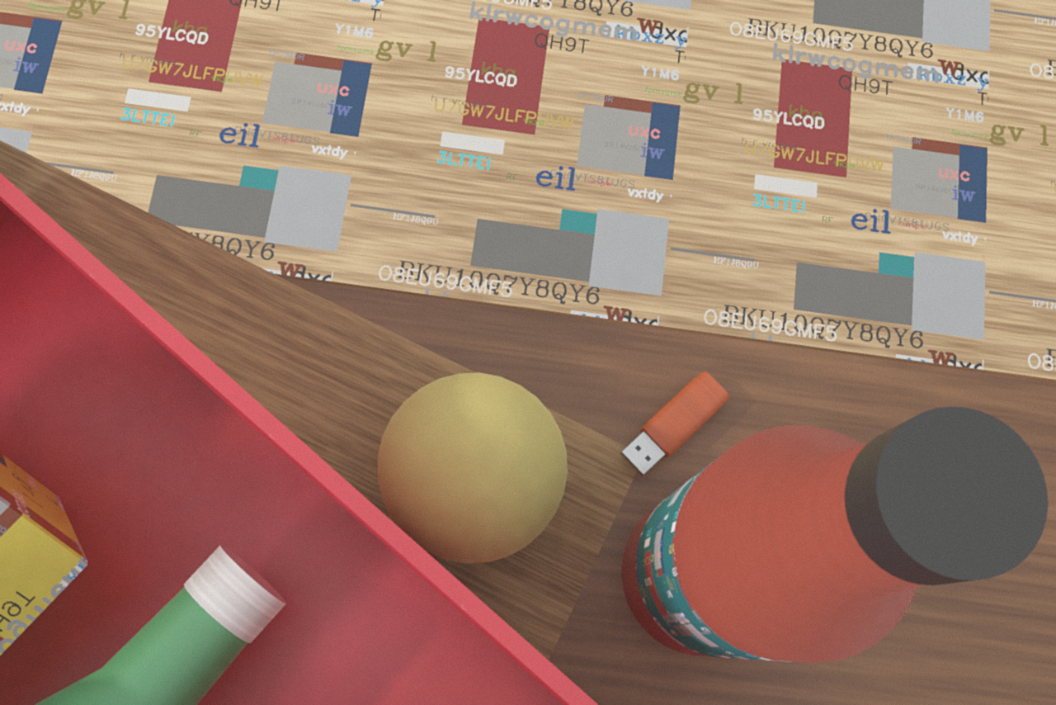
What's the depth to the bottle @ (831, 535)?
~21.4 centimeters
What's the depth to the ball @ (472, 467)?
~35.0 centimeters
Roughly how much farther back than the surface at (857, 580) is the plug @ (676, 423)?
~19.8 centimeters
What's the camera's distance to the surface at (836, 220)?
~112.0 centimeters
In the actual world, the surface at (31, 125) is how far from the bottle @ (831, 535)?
~109.3 centimeters
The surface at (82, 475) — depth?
~40.7 centimeters
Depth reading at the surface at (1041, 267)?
~111.6 centimeters
